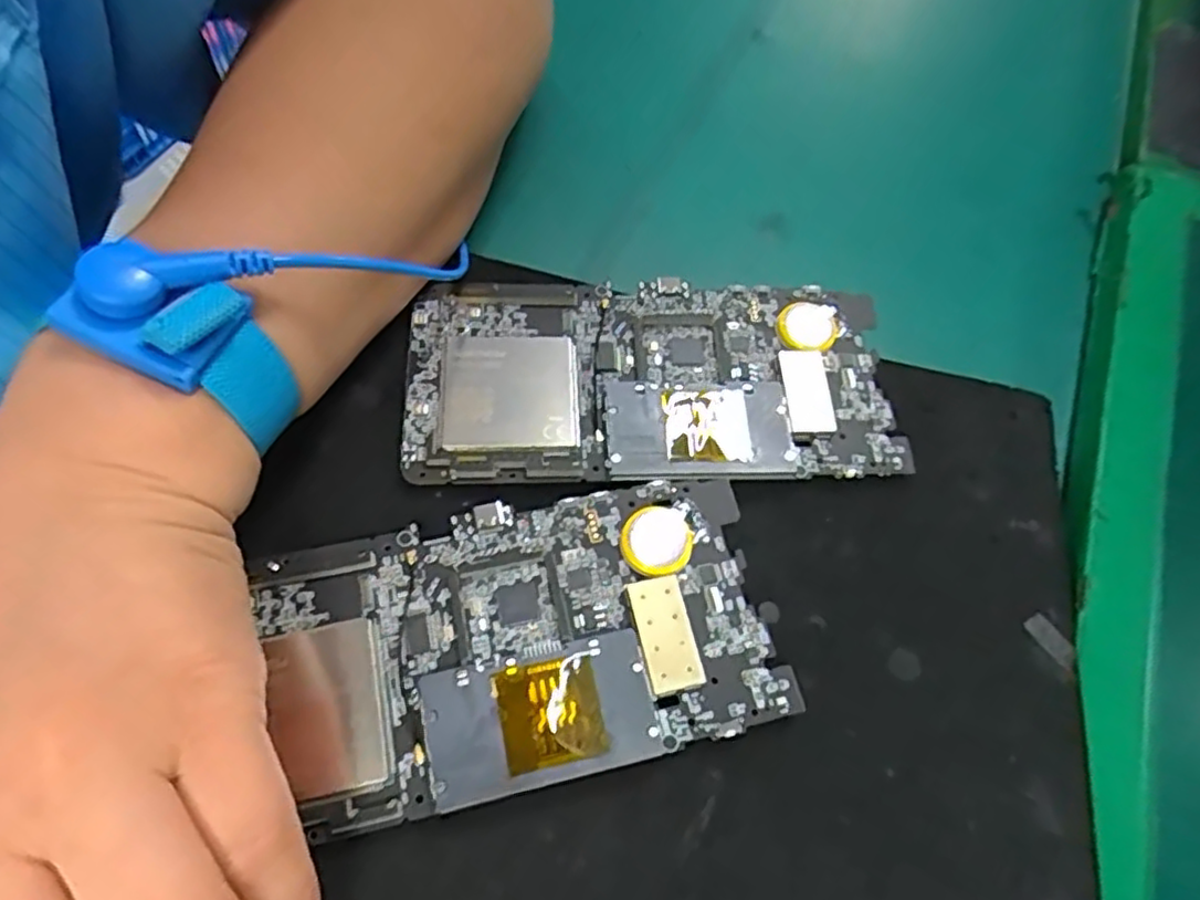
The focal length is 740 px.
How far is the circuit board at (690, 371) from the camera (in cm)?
23.7
